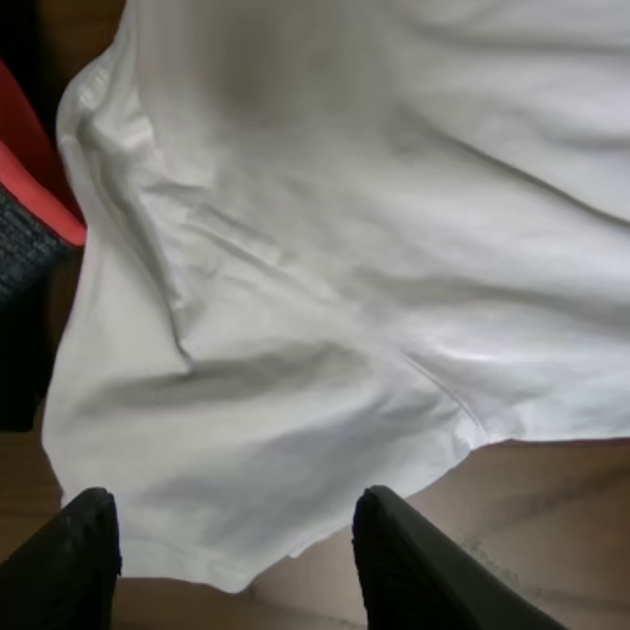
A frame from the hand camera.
1. Looking at this wrist-camera photo, should the end effector go up or down to be pointed right at the white cloth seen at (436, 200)?
(A) down
(B) up
(B) up
2. Measure the sideways offset of the white cloth from the jaws.
(A) left 0.078 m
(B) right 0.078 m
(B) right 0.078 m
3. In the approach direction, what's the distance between the fingertips and the white cloth?
(A) 0.074 m
(B) 0.149 m
(B) 0.149 m
